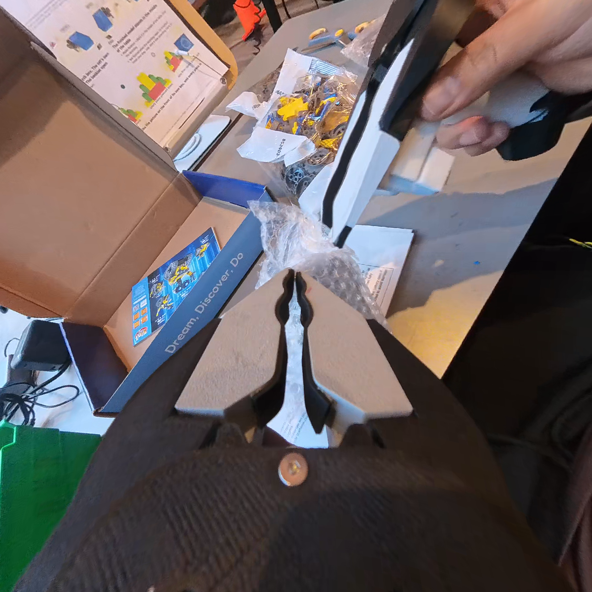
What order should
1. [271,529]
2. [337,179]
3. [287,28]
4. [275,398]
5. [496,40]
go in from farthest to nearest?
[287,28]
[337,179]
[496,40]
[275,398]
[271,529]

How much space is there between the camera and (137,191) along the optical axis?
1.378 feet

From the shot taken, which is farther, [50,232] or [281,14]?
[281,14]

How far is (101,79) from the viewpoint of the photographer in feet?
1.403

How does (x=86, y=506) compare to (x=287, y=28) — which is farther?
(x=287, y=28)

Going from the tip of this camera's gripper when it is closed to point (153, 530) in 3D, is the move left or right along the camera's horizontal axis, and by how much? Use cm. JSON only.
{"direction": "left", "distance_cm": 2.4}

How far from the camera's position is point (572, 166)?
0.301m

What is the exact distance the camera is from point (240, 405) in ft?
0.216

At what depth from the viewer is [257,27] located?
9.497ft

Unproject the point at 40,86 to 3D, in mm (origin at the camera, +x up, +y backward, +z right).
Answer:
(296, -350, -360)

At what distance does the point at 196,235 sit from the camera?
0.434m

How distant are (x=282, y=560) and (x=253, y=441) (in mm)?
190

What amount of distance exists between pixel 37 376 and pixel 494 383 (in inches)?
27.94

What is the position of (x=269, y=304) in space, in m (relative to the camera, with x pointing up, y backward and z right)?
(-0.004, -0.103, -0.011)

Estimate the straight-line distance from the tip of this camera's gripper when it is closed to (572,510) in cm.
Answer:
27.7

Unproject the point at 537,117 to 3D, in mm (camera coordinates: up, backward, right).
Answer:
(109, -151, 147)

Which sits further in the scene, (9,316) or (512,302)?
(9,316)

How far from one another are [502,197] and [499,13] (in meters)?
0.158

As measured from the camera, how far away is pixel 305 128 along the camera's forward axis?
0.328 meters

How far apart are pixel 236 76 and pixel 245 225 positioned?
1.450ft

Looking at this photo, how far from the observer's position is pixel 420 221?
266 millimetres

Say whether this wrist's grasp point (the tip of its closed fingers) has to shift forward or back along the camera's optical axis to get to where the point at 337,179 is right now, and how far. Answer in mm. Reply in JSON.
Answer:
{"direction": "forward", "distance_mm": 33}

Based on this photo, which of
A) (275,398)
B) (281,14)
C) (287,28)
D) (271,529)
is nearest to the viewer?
(271,529)

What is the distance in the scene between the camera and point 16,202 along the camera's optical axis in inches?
14.17

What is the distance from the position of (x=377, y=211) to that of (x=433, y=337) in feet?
0.521

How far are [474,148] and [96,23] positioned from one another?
0.632 m

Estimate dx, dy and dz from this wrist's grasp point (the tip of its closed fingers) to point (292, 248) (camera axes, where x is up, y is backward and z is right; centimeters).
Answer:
(1.7, -1.3, -0.2)
